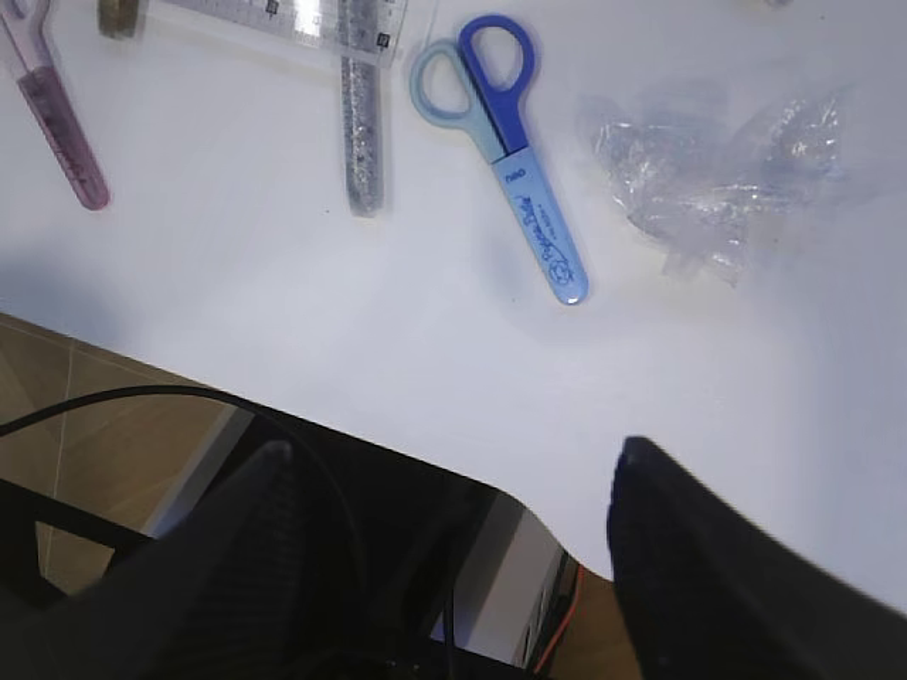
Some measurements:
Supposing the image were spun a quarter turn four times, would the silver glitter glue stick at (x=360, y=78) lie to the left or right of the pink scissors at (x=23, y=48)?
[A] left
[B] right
[B] right
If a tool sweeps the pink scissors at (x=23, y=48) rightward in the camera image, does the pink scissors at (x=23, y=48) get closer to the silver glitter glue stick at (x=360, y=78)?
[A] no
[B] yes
[B] yes
